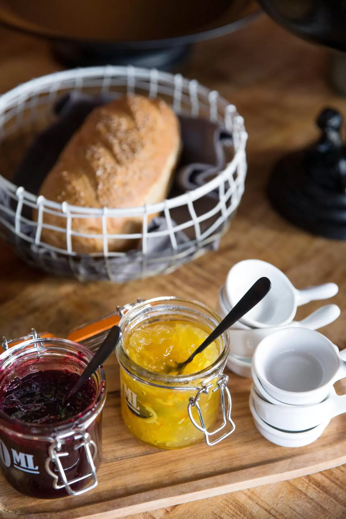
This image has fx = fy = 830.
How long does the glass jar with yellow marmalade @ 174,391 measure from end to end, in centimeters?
I'd say 11.4 cm.
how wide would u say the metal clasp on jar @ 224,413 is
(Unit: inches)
Probably around 1.3 in.
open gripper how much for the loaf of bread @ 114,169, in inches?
It's about 4.2 in across.
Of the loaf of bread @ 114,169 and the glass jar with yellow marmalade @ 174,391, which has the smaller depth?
The glass jar with yellow marmalade, by the look of it.
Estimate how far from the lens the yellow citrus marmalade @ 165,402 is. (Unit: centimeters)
Roughly 61.1 cm from the viewpoint.
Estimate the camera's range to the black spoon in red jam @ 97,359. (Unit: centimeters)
Looks like 58.3 cm.
